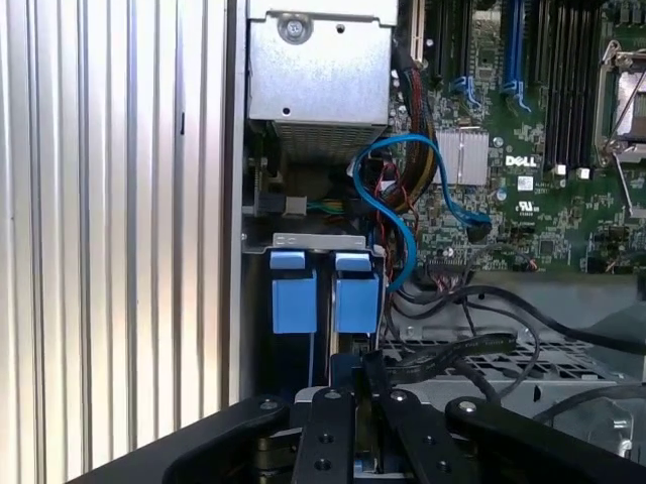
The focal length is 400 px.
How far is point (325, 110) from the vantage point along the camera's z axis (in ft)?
0.58

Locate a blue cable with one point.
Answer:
(382, 205)

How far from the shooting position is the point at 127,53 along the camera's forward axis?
12.64 inches

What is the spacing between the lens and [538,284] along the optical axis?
1.155 ft

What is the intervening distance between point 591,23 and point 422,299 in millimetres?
263

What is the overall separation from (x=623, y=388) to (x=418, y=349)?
0.13 metres

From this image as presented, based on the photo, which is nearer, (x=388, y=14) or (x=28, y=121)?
(x=388, y=14)

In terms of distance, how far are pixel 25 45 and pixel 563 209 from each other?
45.9 cm

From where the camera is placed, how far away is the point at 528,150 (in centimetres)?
32.8

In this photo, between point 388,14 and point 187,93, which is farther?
point 187,93

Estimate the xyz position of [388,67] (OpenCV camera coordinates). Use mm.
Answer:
(29, -80, 176)

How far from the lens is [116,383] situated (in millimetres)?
337

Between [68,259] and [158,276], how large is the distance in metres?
0.07

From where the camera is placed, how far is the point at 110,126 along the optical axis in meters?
0.32

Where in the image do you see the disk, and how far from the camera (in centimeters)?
(355,296), 19.2 centimeters

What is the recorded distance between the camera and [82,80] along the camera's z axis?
0.32m

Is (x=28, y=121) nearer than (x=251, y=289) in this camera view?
No

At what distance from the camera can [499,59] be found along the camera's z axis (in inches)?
12.59

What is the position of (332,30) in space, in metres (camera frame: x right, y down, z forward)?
(0.005, -0.095, 0.173)
